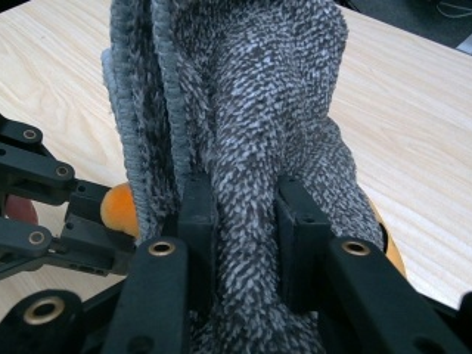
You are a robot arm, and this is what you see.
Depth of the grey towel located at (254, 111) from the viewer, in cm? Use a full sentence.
The z-distance from the camera to the grey towel located at (254, 111) is 8.7 centimetres.
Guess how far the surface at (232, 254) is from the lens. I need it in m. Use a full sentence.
In this image, the depth of the surface at (232, 254) is roughly 0.078 metres.
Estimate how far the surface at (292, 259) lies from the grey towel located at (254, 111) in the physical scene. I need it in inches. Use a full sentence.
In the real scene, the grey towel located at (254, 111) and the surface at (292, 259) are separated by 1.6 inches, point to point.
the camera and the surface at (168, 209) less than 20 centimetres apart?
yep
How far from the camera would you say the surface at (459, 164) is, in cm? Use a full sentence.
The surface at (459, 164) appears at a camera distance of 28.3 centimetres.
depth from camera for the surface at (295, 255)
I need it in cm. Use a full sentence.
From the lens, the surface at (295, 255) is about 7.3 centimetres away.
